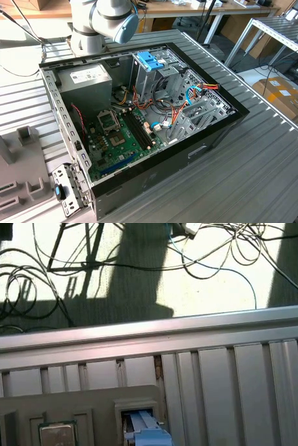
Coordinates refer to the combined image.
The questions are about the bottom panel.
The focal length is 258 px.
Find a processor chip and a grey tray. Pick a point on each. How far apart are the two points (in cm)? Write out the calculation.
Processor chip: pixel (58, 441), depth ≈ 24.6 cm
Grey tray: pixel (97, 400), depth ≈ 26.0 cm
Difference across the image ≈ 5.3 cm
Depth difference = 26.0 - 24.6 = 1.4 cm
Straight-line distance = √(difference across the image² + depth difference²) = √(5.3² + 1.4²) = 5.5 cm
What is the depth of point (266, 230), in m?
1.168
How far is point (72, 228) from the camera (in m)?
1.121
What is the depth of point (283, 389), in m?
0.279
